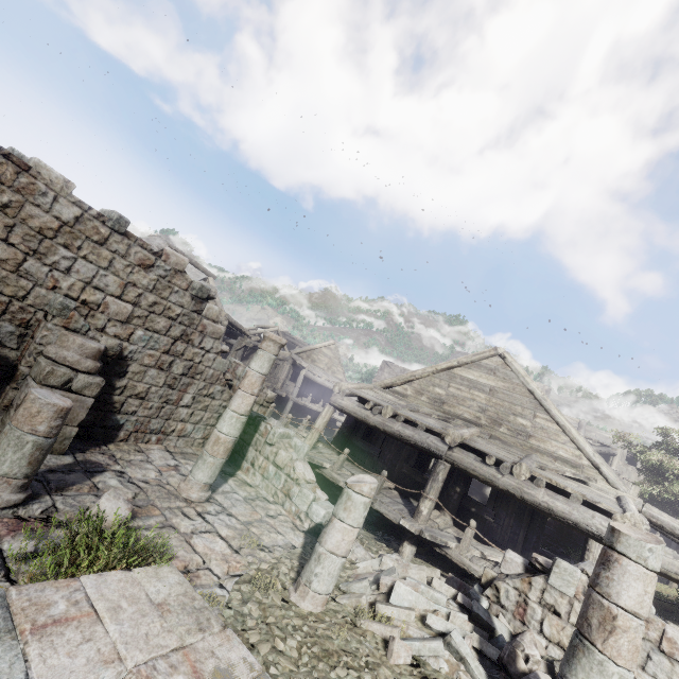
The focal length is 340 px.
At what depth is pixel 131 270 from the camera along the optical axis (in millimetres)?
7520

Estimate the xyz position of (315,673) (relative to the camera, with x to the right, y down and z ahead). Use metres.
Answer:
(-0.29, 3.98, 4.05)

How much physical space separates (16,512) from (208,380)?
17.9 feet

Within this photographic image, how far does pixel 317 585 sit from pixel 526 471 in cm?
618

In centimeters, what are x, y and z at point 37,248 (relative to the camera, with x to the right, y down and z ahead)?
(-555, -167, 624)

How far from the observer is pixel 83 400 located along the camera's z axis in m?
6.63

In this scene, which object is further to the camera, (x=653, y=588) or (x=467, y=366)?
(x=467, y=366)

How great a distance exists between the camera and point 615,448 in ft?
81.8

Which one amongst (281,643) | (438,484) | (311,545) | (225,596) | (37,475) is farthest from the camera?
(438,484)

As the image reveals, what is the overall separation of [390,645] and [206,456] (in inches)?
189

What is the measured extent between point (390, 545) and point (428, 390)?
5631mm

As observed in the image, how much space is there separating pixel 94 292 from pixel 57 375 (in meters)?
1.86

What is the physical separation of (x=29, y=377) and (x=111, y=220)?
341 cm

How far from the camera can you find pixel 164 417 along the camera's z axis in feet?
30.0

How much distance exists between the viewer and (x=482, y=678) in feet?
15.6

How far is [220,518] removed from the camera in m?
7.12

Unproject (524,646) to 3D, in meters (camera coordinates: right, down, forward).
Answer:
(2.86, 4.75, 5.25)

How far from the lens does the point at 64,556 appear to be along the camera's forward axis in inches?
158

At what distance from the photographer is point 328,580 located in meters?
5.39

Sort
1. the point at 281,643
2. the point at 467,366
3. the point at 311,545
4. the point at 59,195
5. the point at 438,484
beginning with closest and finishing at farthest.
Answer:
the point at 281,643 < the point at 59,195 < the point at 311,545 < the point at 438,484 < the point at 467,366

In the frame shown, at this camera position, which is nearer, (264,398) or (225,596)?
(225,596)

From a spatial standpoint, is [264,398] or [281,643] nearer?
[281,643]

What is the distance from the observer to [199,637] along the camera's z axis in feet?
11.8
